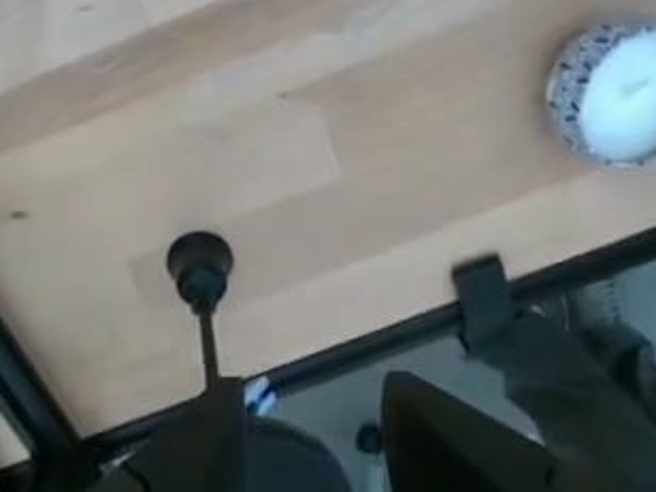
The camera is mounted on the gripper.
Query: What's the front-to-back distance from the spot at pixel (410,399) to the spot at pixel (135,263), relative to the camera?
[A] 236 mm [B] 517 mm
Result: [A]
Query: Please report the distance between the lens and the spot at pixel (591,228).
[A] 974 mm [B] 597 mm [C] 366 mm [D] 1591 mm
Result: [C]
Query: How far off is the spot at pixel (518,99) from whoever took this picture?
[A] 328 mm [B] 160 mm [C] 670 mm
Result: [A]
Query: I want to know how far the spot at pixel (297,312) is from the spot at pixel (371,173).
[A] 124 mm [B] 82 mm
Result: [B]
Query: Is the spot at pixel (371,173) out past 600 mm from the camera?
[A] Yes [B] No
Result: [B]
Query: From the camera's point of view, is the spot at pixel (297,312) more than 500 mm away?
[A] Yes [B] No
Result: [B]
